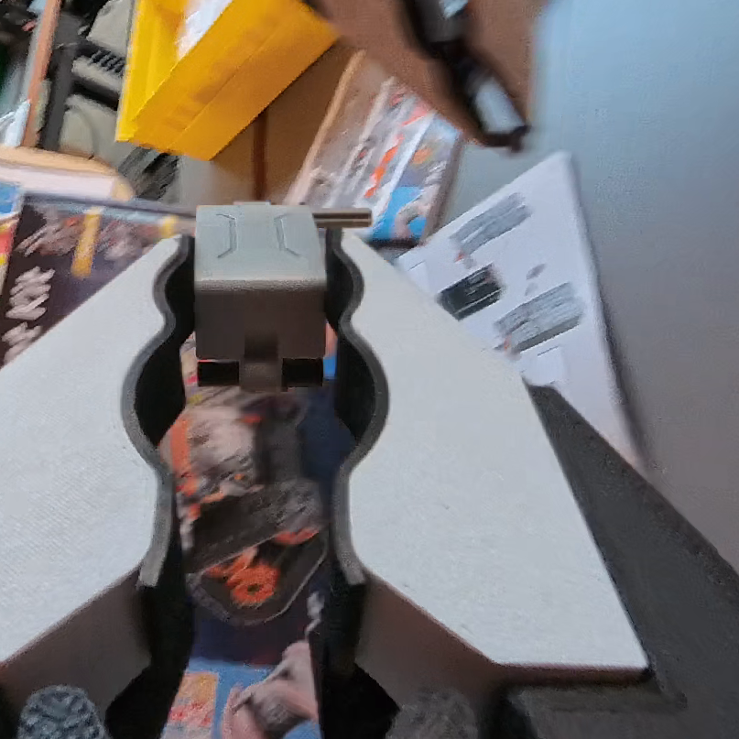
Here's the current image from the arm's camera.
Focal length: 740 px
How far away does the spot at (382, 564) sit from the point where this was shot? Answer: It's about 0.075 meters away.
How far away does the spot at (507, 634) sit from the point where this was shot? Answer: It's about 0.070 meters away.
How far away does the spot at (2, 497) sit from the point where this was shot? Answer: It's about 0.076 meters away.
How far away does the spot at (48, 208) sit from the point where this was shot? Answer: It's about 0.429 meters away.
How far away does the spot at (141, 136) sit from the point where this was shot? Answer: It's about 0.705 meters away.
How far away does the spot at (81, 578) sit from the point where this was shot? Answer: It's about 0.070 meters away.
